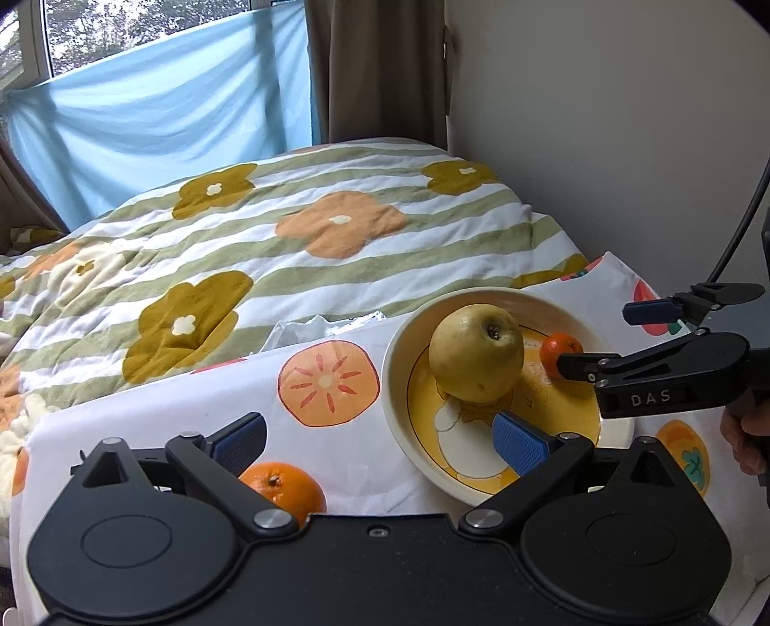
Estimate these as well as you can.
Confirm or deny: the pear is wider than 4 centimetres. Yes.
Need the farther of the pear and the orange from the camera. The pear.
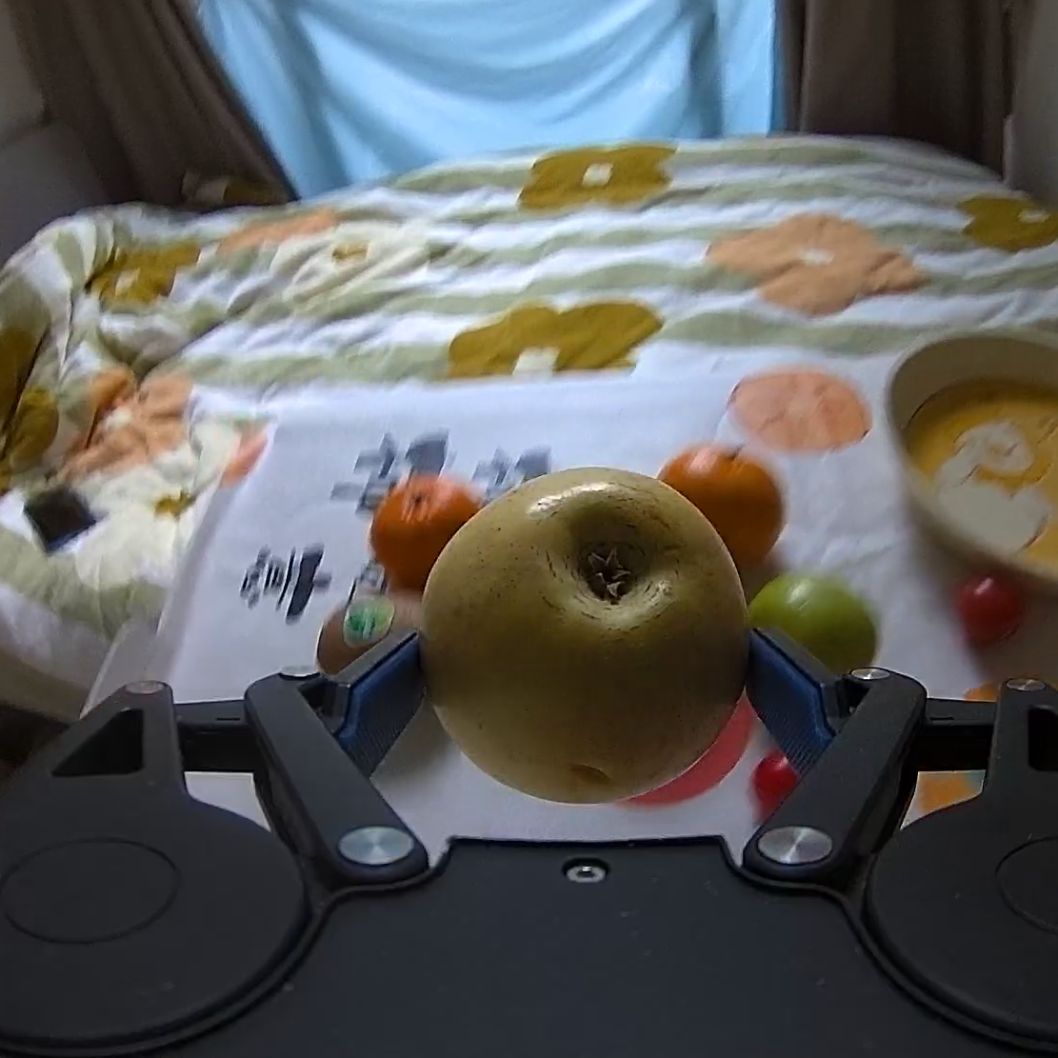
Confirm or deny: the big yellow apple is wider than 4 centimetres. Yes.
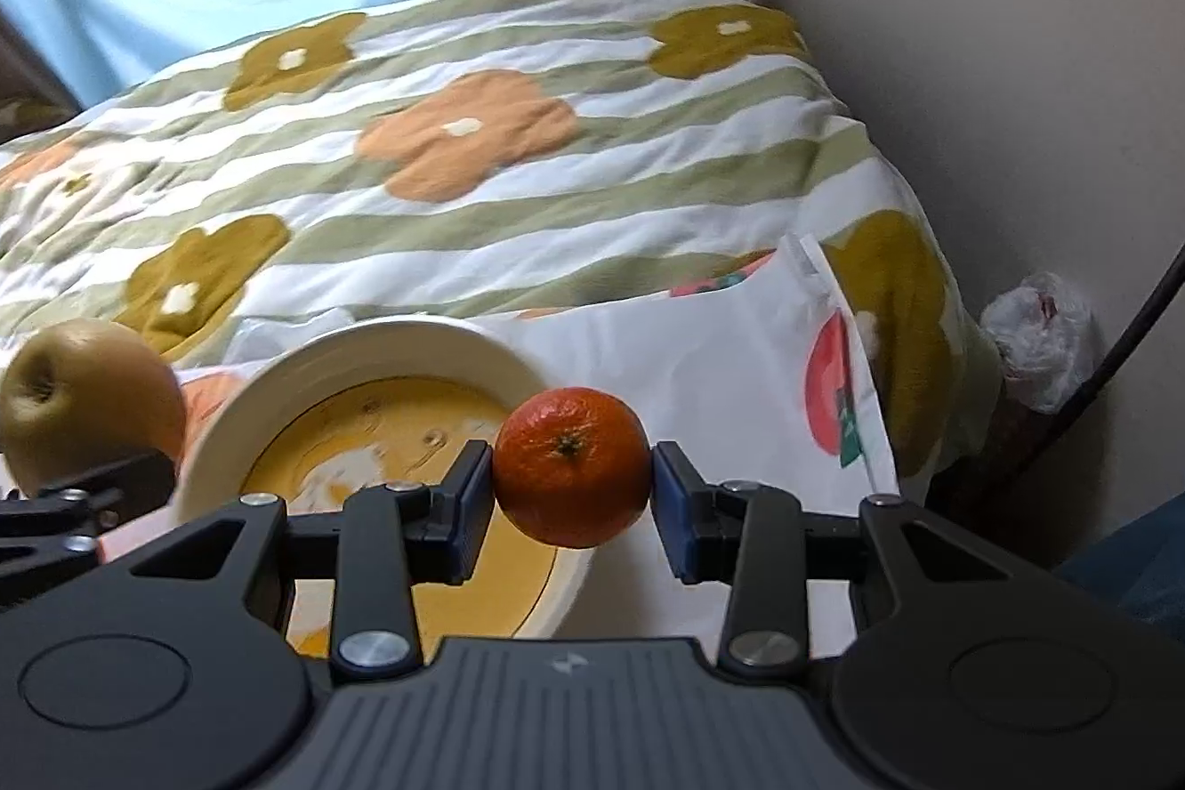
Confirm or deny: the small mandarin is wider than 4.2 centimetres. No.
